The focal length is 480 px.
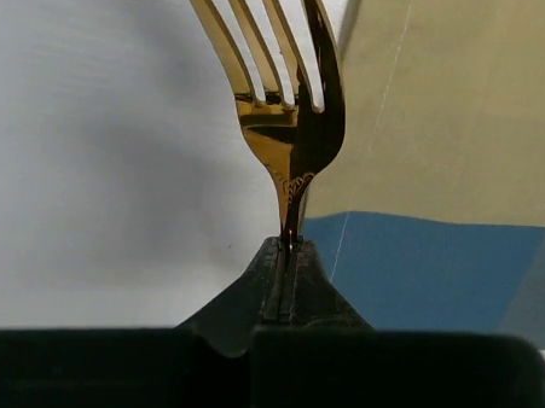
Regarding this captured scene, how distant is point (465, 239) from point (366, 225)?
63 mm

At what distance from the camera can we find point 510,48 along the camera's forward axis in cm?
20.5

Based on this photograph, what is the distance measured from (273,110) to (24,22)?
10.4cm

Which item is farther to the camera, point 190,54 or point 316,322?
point 190,54

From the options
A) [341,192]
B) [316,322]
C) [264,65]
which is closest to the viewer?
[316,322]

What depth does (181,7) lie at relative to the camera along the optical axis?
0.571 ft

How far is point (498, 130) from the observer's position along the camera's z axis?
0.740 feet

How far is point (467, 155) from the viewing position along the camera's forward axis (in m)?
0.229

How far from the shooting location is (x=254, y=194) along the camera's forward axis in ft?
0.721

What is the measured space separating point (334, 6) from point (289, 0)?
0.72 inches

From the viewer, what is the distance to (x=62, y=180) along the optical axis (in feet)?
0.656

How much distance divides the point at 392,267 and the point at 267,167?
0.501 feet

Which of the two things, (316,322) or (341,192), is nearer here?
(316,322)

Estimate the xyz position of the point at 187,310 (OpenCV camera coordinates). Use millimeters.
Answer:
(-43, 55, 248)

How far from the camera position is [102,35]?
17.4 centimetres

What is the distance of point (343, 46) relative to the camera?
19.2cm

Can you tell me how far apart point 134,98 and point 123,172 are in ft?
0.107

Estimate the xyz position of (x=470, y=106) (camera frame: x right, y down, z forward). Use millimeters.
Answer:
(94, -46, 216)

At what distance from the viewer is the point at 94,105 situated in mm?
186

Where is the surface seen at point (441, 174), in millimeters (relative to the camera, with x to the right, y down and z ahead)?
(85, -15, 233)

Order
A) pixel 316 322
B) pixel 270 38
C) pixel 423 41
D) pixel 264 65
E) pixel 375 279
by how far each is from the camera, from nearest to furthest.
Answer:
pixel 316 322 < pixel 264 65 < pixel 270 38 < pixel 423 41 < pixel 375 279

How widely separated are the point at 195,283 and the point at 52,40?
12.5 centimetres

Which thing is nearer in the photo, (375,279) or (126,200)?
(126,200)
